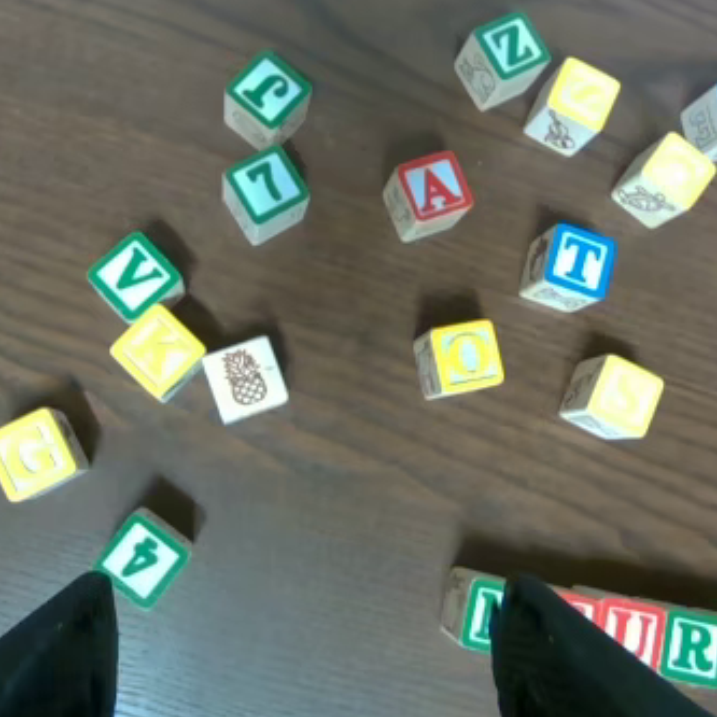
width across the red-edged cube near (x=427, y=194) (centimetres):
3.9
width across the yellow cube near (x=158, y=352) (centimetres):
3.3
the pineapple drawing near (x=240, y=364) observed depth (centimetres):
30.1
